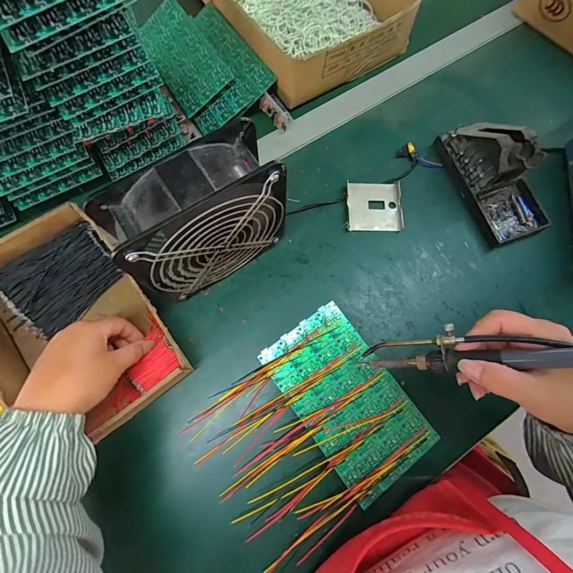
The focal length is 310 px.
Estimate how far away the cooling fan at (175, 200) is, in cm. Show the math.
Opposite edges: (111, 258), (285, 166)
Actual size: about 19.2 cm
Size in pixels = sqrt((285 - 111)^2 + (258 - 166)^2) = 197 px
Depth = focal length * actual size / size in pixels = 310 * 19.2 / 197 = 30.2 cm
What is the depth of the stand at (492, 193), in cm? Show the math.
Opposite edges: (474, 123), (526, 237)
Actual size: about 14.9 cm
Size in pixels = sqrt((526 - 474)^2 + (237 - 123)^2) = 125 px
Depth = focal length * actual size / size in pixels = 310 * 14.9 / 125 = 37.0 cm
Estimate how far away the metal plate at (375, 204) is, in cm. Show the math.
Opposite edges: (347, 207), (401, 207)
Actual size: about 6.9 cm
Size in pixels = 401 - 347 = 54 px
Depth = focal length * actual size / size in pixels = 310 * 6.9 / 54 = 39.6 cm
